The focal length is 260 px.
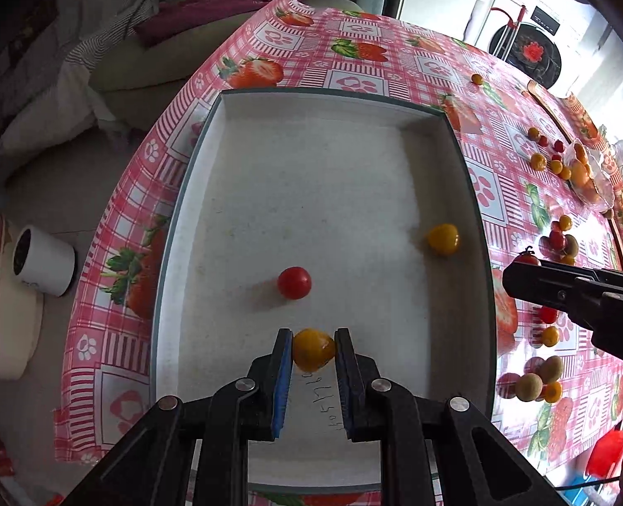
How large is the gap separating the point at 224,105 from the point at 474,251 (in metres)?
0.24

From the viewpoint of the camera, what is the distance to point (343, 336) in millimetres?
109

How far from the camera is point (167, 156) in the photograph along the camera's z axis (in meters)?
0.18

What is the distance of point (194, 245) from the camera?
0.563 feet

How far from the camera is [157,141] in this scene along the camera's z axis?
0.16 metres

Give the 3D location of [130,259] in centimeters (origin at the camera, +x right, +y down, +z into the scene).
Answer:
(-13.1, 0.3, 15.1)

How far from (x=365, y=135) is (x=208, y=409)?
231mm

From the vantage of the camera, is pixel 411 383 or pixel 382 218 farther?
pixel 382 218

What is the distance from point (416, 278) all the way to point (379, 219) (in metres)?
0.05

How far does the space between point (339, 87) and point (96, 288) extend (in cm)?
29.9

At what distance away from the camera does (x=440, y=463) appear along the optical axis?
4.9cm

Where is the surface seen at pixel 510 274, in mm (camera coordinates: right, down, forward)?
(104, 9, 104)

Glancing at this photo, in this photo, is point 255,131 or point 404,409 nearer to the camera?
point 404,409

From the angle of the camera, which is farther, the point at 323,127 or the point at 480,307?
the point at 323,127

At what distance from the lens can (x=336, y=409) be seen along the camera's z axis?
13.7 centimetres

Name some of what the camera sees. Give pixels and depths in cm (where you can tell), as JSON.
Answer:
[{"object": "shallow white tray", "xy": [312, 99], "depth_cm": 19.8}, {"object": "yellow cherry tomato", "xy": [312, 349], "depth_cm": 10.9}, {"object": "white pot", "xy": [42, 261]}, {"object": "red cherry tomato", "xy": [527, 258], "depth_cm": 10.1}]

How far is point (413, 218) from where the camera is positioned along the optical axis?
0.605 feet

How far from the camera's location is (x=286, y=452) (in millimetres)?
126
